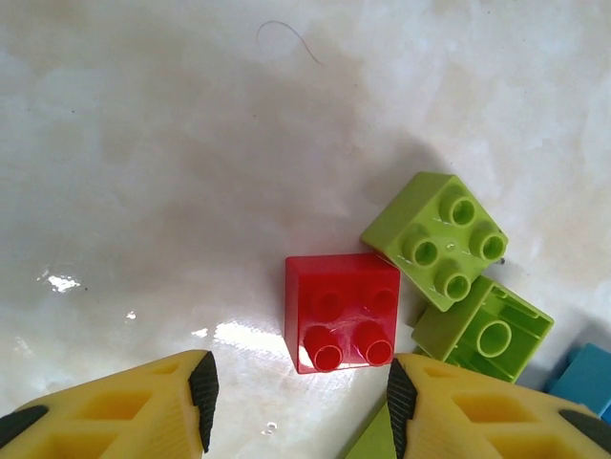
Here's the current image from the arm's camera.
From the image, the width of the square green brick at <437, 234> is estimated at 36 millimeters.
The distance from the camera to the small red lego is 109 millimeters.
The square green brick at <437, 234> sits 112 millimeters from the camera.
distance from the small red lego at <342, 296> to the square green brick at <437, 234> is roughly 34 millimeters
